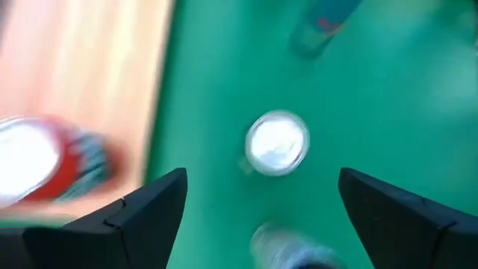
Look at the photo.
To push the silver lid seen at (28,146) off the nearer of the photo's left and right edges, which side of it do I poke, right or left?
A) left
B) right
B
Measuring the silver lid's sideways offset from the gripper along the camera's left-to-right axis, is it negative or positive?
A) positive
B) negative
B
